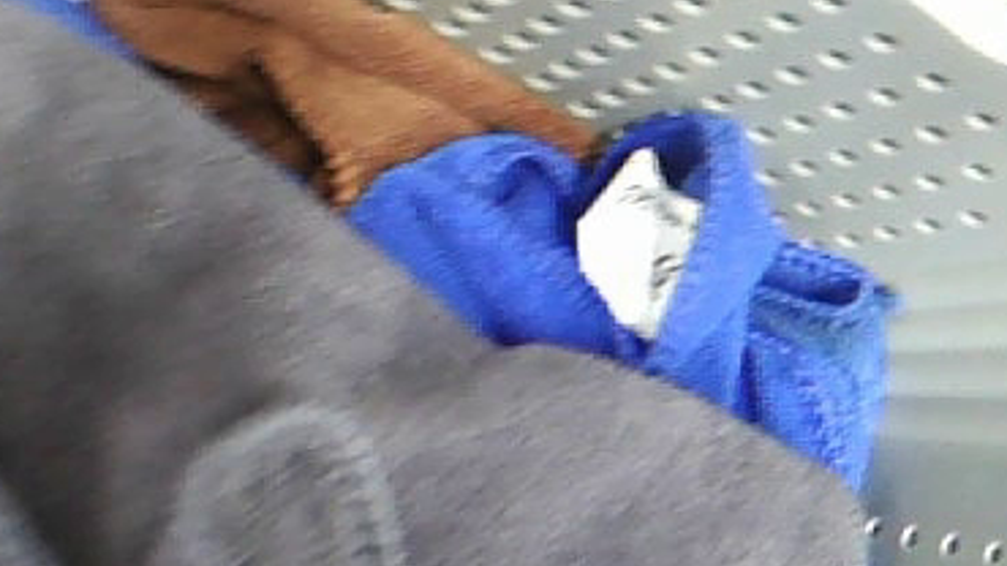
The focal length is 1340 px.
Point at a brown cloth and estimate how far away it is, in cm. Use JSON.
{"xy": [338, 85], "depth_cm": 24.7}
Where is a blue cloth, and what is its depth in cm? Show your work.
Location: (774, 325)
Edges: (431, 156), (884, 342)
Span in pixels = sqrt((884 - 431)**2 + (342 - 156)**2) = 490 px
Physical span ~ 9.7 cm
Distance = focal length * physical span / span in pixels = 1340 * 9.7 / 490 = 26.5 cm
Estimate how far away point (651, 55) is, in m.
0.227
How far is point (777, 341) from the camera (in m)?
0.270
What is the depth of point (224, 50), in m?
0.245
